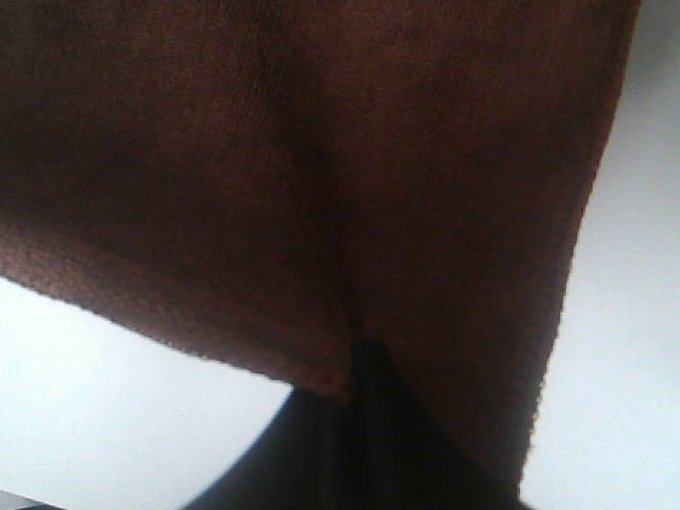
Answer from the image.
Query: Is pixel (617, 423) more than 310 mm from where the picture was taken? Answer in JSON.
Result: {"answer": false}
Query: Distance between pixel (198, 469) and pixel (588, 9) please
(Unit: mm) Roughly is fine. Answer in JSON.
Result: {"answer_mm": 214}
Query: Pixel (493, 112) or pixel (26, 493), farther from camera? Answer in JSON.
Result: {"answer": "pixel (26, 493)"}
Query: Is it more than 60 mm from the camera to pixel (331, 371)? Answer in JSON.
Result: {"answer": true}
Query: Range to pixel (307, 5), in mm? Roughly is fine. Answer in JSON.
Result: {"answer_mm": 147}
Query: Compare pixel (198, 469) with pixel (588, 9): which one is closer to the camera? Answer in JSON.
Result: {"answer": "pixel (588, 9)"}
